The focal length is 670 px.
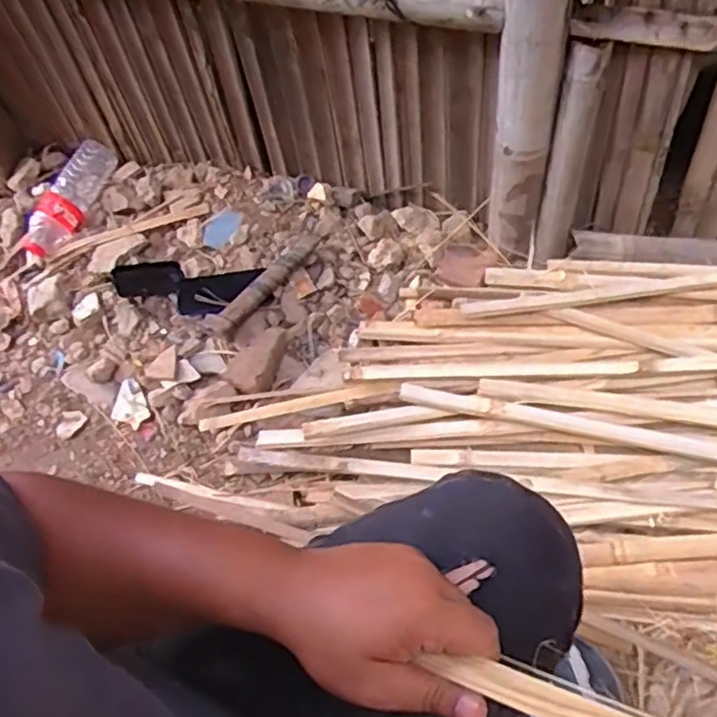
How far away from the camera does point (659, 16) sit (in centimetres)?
77.6

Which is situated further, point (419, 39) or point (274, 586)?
point (419, 39)

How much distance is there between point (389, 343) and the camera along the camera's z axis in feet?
3.237

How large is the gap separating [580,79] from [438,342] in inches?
15.15

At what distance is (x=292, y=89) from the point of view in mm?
1046

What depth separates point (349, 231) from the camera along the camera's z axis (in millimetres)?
1123

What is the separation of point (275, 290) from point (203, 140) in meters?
0.336

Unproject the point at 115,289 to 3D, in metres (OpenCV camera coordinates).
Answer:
(-0.398, -0.112, 1.093)

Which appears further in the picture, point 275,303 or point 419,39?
point 275,303

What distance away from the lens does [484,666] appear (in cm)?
35.6

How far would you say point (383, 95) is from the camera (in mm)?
1008

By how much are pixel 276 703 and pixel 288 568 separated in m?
0.113

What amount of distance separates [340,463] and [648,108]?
0.618m

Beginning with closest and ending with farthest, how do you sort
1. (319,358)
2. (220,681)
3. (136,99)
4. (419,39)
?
(220,681)
(419,39)
(319,358)
(136,99)

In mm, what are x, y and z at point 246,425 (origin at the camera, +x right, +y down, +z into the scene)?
(-164, 99, 980)

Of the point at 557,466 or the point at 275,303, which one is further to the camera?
the point at 275,303

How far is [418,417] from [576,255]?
1.164 ft

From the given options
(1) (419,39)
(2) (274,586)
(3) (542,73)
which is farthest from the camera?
(1) (419,39)

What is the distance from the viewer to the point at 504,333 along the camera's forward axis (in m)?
0.946

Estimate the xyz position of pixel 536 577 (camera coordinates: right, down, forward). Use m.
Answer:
(0.110, 0.135, 0.409)

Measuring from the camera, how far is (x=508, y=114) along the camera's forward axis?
0.868 metres

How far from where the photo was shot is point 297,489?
93.8 cm

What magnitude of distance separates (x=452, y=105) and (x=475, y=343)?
353 mm
